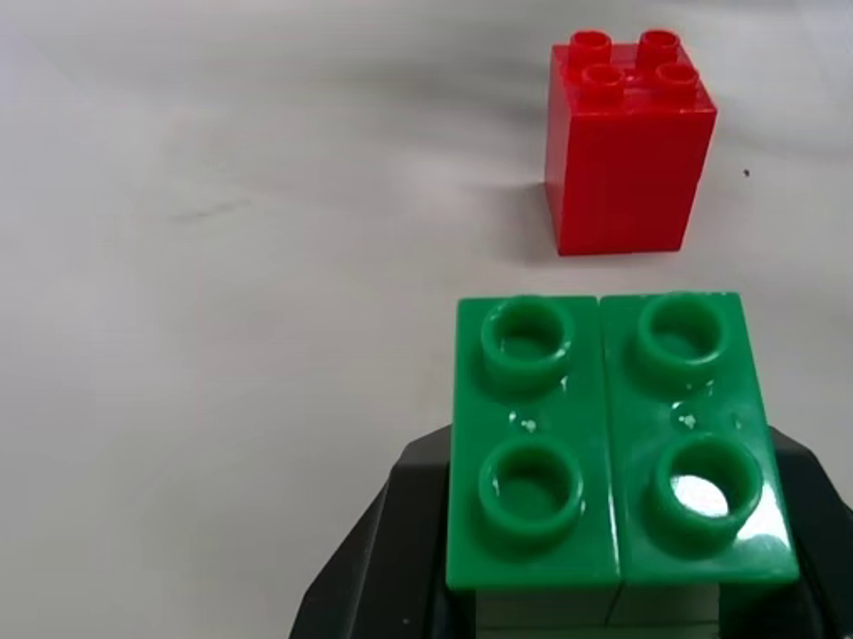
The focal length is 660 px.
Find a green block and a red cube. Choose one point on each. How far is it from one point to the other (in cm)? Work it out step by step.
Green block: at (533, 544), depth ≈ 6.3 cm
Red cube: at (630, 109), depth ≈ 13.3 cm
Difference across the image ≈ 7.5 cm
Depth difference = 13.3 − 6.3 = 7.0 cm
Total distance = √(difference across the image² + depth difference²) = √(7.5² + 7.0²) = 10.3 cm
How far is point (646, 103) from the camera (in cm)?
13.4
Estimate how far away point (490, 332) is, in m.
0.07
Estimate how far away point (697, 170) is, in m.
0.14
